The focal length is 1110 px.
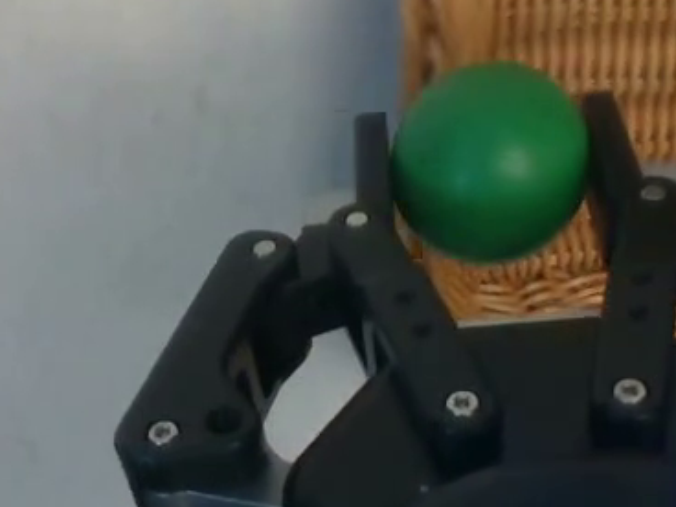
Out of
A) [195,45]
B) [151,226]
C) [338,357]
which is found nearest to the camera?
[195,45]

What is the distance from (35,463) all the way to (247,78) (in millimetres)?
196

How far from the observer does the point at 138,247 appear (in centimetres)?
40.8

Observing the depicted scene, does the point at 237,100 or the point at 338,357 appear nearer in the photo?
the point at 237,100

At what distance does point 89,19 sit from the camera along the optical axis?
0.36 meters

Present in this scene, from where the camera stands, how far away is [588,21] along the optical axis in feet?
1.19

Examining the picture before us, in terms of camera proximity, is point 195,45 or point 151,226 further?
point 151,226

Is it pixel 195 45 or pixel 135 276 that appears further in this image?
pixel 135 276

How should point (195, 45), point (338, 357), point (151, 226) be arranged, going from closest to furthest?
point (195, 45) → point (151, 226) → point (338, 357)

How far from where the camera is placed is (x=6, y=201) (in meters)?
0.39

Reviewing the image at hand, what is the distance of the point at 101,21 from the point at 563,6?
14.6 cm

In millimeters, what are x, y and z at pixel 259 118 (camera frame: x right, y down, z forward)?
(-27, -46, 384)

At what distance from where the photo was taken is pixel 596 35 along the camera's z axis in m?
0.37

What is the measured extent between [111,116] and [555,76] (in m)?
0.15

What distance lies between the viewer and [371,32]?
0.37 m

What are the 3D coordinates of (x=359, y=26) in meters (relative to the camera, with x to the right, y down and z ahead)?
(0.007, -0.074, 0.369)

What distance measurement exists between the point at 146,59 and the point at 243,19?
0.113 ft

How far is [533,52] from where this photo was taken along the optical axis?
0.37 meters

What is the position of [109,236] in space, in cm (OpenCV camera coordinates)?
(-8.2, -0.6, 40.4)

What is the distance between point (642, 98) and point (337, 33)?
10.6 cm

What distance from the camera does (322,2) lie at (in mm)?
363

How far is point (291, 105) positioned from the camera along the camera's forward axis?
0.38 meters

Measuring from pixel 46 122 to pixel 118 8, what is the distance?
0.05 meters
